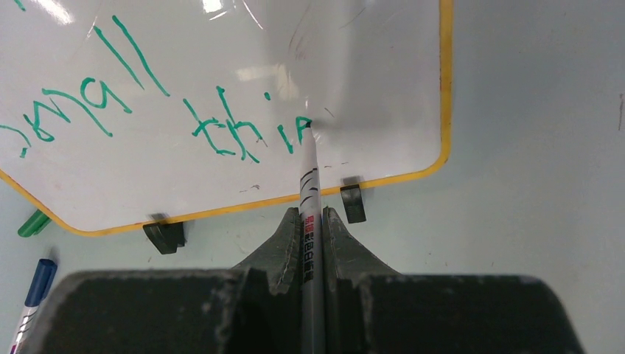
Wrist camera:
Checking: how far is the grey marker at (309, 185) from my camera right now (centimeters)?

14.0

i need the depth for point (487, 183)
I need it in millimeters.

223

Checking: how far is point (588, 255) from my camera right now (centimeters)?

20.6

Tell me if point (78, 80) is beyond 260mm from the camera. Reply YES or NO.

NO

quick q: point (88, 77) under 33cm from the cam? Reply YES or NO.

YES

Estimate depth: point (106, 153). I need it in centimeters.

20.7

